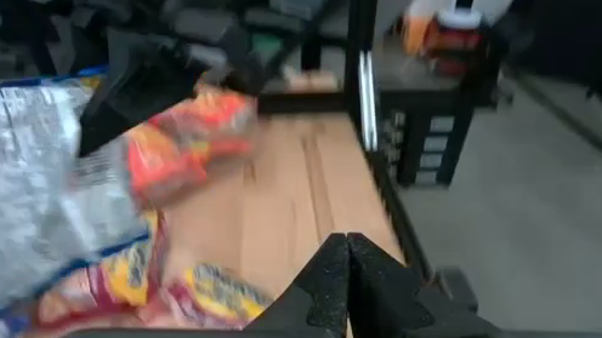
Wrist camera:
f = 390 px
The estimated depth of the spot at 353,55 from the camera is 67.1 centimeters.
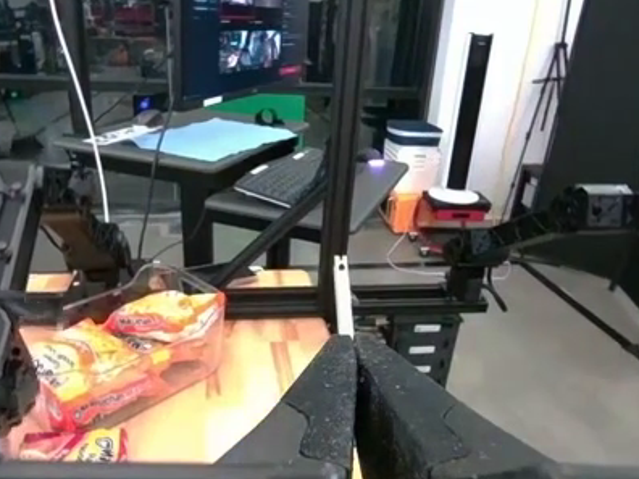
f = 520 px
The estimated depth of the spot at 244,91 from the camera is 123.7 centimeters.
